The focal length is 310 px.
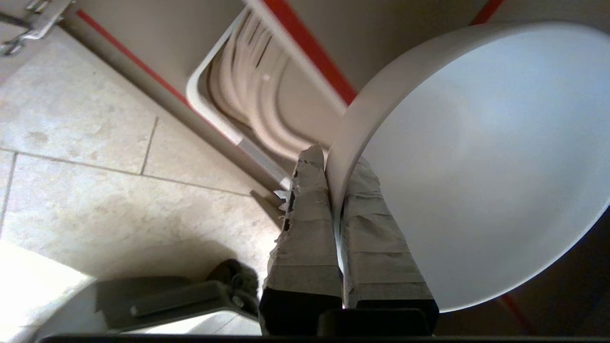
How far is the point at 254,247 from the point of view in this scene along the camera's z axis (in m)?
0.757

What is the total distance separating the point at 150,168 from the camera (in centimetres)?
59.6

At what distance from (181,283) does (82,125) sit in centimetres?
38.6

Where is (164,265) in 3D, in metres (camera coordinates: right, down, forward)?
(-0.304, 0.195, 0.667)

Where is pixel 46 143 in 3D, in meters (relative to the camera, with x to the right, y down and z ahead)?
(-0.430, -0.056, 0.510)

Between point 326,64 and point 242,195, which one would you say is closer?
point 326,64

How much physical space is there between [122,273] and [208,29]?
51.0 cm

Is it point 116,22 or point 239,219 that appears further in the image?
point 239,219

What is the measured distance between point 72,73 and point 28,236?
29.8 centimetres

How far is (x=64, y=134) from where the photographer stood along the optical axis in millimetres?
516

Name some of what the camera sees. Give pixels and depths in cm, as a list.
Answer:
- tile floor (96,190): 56.5 cm

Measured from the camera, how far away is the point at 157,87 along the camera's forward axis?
1.605ft

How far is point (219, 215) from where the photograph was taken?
0.690 meters

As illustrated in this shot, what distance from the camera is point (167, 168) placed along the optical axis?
24.00 inches

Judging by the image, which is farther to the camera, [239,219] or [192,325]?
[239,219]

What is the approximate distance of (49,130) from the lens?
50.6 centimetres

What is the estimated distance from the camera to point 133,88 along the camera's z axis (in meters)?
0.441

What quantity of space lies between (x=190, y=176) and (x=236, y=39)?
1.424ft
